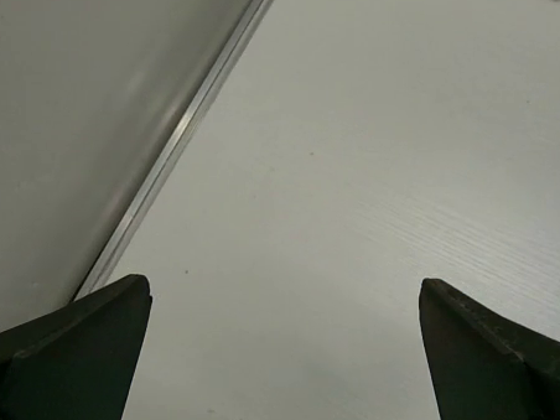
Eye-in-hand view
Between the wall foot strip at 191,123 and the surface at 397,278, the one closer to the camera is the surface at 397,278.
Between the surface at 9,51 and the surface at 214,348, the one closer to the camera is the surface at 9,51.
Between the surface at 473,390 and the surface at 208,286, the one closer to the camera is the surface at 473,390.
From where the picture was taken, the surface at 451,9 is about 49.6 centimetres away.
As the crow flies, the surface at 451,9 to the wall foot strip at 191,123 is 29.3 centimetres.
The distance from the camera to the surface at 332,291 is 43.6 centimetres.
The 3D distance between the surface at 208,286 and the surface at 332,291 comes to 11.7 centimetres.
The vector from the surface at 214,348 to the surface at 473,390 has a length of 36.9 centimetres.
